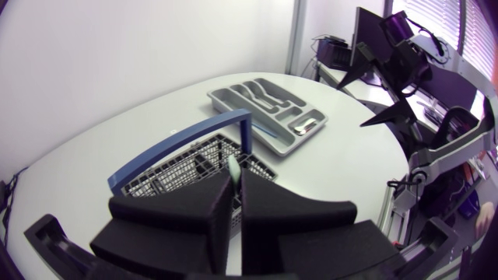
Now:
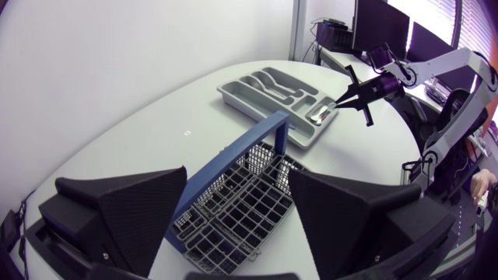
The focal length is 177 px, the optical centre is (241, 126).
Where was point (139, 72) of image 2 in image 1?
[137, 72]
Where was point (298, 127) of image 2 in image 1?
[280, 135]
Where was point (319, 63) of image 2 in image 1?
[318, 80]
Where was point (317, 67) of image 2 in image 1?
[313, 82]
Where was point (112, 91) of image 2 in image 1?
[109, 86]
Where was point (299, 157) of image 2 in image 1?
[274, 164]
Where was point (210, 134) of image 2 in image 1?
hidden
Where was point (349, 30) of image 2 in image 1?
[349, 48]
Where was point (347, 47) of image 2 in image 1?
[346, 65]
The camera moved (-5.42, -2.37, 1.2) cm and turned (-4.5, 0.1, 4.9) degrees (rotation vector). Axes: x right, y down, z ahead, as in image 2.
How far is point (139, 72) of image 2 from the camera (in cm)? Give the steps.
Match in image 1: (137, 72)
Lens distortion: too large to triangulate
Estimated depth: about 55.4 cm
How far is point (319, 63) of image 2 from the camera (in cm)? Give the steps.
Match in image 1: (318, 80)
Lens distortion: too large to triangulate
Estimated depth: about 136.1 cm
